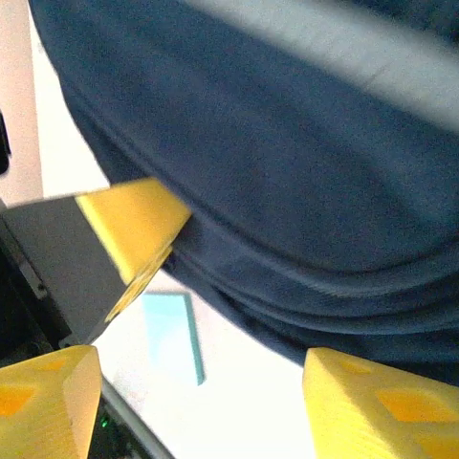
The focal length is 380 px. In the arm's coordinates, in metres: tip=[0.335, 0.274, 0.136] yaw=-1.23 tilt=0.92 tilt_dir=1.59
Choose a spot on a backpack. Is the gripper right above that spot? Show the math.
Backpack: at (304, 163)
Spot straight below the gripper: (413, 271)
Gap right in the image ≈ 0.003 m
Gap up in the image ≈ 0.049 m
Image right, in the arm's axes = (cos(yaw), sin(yaw)) = (cos(-1.23), sin(-1.23)) = (0.334, -0.942)
Image up, in the arm's axes = (-sin(yaw), cos(yaw)) = (0.942, 0.334)
Move = gap right · image right + gap up · image up = 0.003 · (0.334, -0.942) + 0.049 · (0.942, 0.334) = (0.047, 0.014) m
New position = tip + move = (0.335, 0.274) + (0.047, 0.014) = (0.382, 0.288) m
Length of the move = √(0.047² + 0.014²) = 0.049 m
Lined up (within 0.02 m)? 0.049 ≥ 0.02, so no
